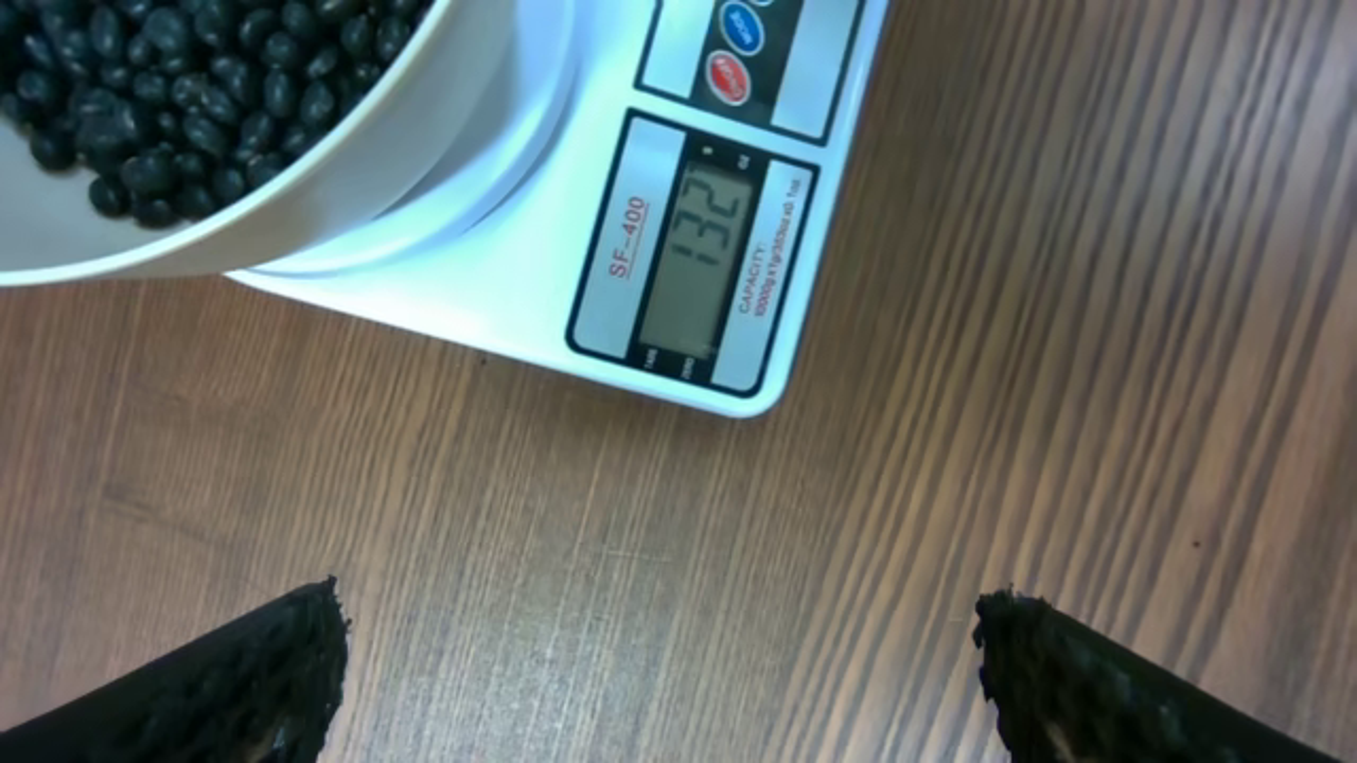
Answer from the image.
Query: So how long's the display?
A) 10.3cm B) 7.2cm C) 5.1cm D) 3.6cm
Result: C
